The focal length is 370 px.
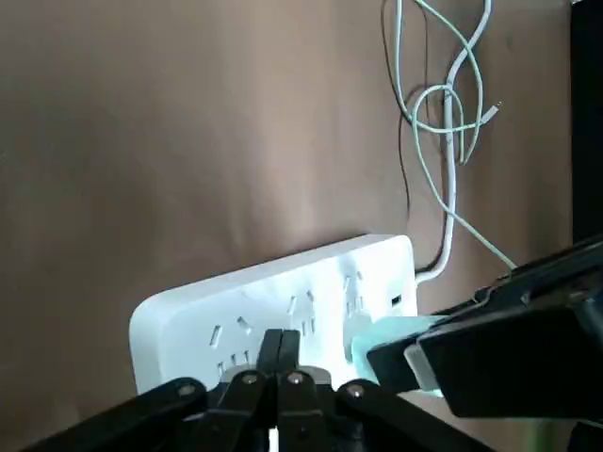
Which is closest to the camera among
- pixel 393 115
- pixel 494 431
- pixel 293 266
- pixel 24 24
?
pixel 24 24

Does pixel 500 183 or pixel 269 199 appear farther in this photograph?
pixel 500 183

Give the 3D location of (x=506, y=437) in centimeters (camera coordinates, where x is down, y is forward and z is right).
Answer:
(30.0, 52.5, 29.5)

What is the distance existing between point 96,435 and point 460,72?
435mm

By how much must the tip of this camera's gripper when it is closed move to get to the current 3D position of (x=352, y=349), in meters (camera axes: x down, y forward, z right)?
(0.013, 0.041, 0.035)

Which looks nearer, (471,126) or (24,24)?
(24,24)

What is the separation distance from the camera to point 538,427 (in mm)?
673

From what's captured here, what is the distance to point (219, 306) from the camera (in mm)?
142

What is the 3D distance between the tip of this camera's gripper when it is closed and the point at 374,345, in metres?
0.05

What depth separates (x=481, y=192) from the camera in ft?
1.44

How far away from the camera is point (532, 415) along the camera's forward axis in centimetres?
12.6

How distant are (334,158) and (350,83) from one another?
0.06m

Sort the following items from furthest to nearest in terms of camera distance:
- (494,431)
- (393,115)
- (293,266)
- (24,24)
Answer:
(494,431) > (393,115) > (293,266) > (24,24)

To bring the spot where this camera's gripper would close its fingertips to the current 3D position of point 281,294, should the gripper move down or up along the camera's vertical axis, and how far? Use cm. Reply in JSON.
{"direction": "up", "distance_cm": 2.2}

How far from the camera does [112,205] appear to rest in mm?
139

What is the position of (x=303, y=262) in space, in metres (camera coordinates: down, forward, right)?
(0.016, 0.185, 0.000)

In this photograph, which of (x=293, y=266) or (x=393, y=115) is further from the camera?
(x=393, y=115)

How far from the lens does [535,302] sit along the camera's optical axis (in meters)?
0.13

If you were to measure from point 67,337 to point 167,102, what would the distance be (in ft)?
0.33

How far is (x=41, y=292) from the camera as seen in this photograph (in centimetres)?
12.3

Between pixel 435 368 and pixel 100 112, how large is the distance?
164 mm

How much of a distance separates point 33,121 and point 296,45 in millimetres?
143

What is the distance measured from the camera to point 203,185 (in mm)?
167

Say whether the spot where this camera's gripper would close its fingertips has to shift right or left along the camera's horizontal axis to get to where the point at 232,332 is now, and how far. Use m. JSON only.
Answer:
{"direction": "left", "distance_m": 0.020}

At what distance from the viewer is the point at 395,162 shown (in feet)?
0.96

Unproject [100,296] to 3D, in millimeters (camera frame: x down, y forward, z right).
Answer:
(24, 136, -76)

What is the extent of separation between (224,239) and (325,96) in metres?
0.12
